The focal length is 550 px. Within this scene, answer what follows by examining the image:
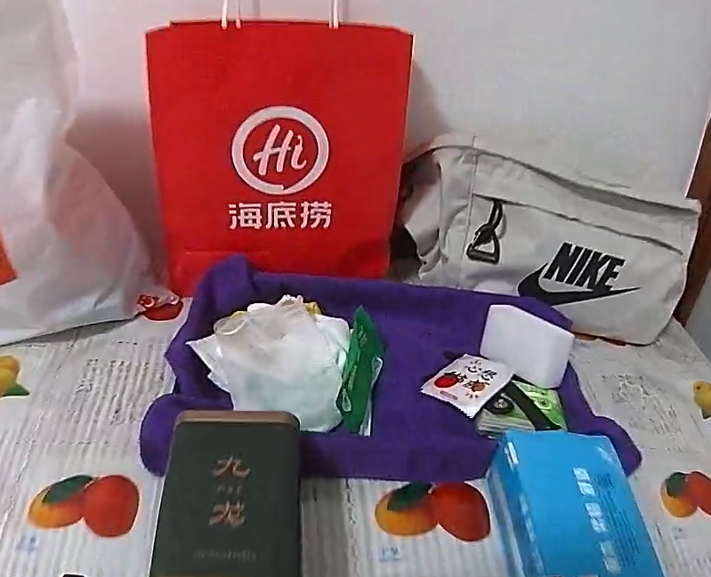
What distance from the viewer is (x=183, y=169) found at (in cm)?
47.7

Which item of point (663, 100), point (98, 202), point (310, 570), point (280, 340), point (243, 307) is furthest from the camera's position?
point (663, 100)

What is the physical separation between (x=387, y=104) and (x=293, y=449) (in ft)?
1.045

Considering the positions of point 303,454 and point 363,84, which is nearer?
point 303,454

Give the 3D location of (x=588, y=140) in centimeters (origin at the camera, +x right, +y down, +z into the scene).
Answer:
(30.2, -20.9, 66.1)

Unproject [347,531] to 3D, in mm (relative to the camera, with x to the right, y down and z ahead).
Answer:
(-4, 157, 331)

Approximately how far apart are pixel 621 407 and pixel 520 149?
0.269 metres

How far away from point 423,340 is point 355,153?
18.5cm

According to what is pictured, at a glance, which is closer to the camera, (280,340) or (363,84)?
(280,340)

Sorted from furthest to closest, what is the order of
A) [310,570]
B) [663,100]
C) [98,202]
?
[663,100]
[98,202]
[310,570]

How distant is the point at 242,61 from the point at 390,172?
0.558 feet

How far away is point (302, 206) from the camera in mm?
514

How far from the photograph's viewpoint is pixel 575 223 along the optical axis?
1.747 ft

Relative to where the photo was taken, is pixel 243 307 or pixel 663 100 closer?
pixel 243 307

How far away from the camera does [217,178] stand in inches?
19.13

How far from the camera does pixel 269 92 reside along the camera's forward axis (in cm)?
45.2

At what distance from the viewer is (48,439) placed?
36.3 cm

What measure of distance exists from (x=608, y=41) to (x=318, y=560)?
663 mm

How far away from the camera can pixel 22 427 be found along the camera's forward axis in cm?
37.0

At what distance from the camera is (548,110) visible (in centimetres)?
63.1

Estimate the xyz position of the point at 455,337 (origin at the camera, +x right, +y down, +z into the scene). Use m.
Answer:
(0.096, 0.045, 0.523)

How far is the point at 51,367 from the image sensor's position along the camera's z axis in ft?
1.418

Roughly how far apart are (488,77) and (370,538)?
51.6 centimetres
